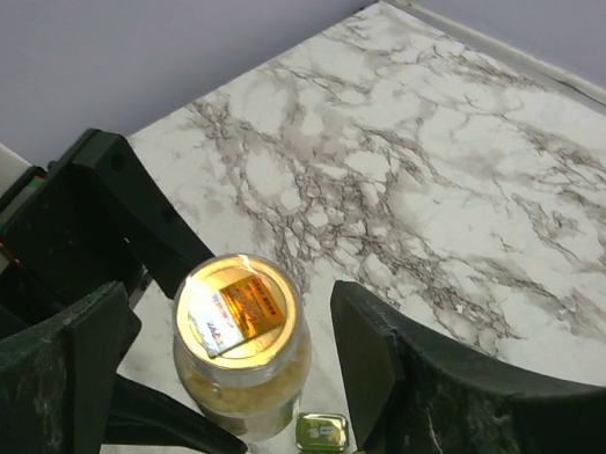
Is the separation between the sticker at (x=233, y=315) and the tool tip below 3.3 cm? Yes
